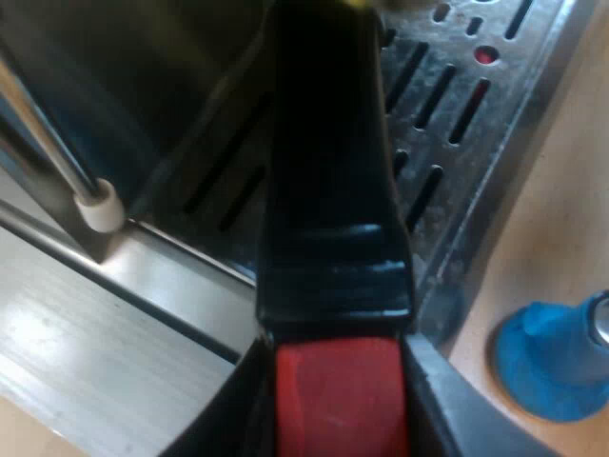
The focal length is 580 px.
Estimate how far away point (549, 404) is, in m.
0.241
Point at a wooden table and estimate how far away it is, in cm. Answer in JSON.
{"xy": [571, 219], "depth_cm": 28.9}
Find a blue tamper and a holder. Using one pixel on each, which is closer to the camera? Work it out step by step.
Blue tamper: pixel (548, 367), depth ≈ 23.3 cm
Holder: pixel (324, 114), depth ≈ 11.0 cm
Comparison: 11.0 < 23.3
Answer: holder
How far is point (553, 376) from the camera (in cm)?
23.5
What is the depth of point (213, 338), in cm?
21.8
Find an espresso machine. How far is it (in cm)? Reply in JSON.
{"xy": [144, 85], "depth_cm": 20.3}
